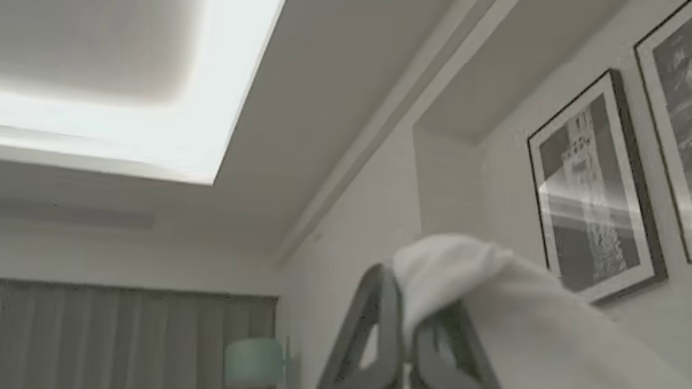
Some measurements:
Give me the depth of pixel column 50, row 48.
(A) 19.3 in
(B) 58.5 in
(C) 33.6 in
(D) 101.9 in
(D)
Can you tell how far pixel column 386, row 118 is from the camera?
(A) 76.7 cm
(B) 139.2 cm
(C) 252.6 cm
(C)
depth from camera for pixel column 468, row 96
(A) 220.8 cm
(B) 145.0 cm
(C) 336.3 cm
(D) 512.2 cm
(A)
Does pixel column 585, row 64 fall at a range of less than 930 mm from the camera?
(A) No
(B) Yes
(A)
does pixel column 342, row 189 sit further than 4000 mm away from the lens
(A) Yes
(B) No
(B)
